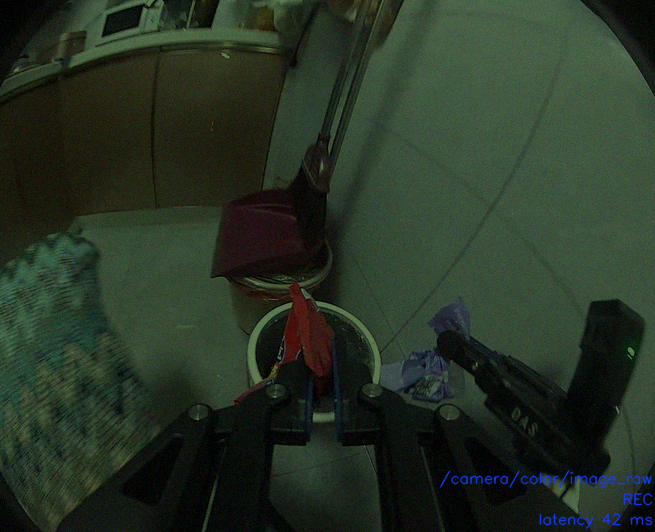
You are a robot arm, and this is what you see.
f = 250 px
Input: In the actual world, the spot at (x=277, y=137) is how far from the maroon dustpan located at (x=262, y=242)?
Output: 471 millimeters
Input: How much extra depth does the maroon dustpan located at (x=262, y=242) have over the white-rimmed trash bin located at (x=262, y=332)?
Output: 90 millimeters
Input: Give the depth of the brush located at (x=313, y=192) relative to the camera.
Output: 436 millimeters
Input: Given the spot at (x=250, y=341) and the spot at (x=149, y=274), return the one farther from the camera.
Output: the spot at (x=149, y=274)
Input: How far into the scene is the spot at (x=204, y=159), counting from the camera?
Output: 791 millimeters
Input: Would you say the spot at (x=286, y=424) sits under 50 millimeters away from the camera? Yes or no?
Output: no
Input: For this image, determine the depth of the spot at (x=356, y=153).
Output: 562 millimeters
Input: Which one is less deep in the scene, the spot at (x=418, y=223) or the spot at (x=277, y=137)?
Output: the spot at (x=418, y=223)
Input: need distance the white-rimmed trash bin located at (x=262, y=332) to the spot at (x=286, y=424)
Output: 399 millimeters
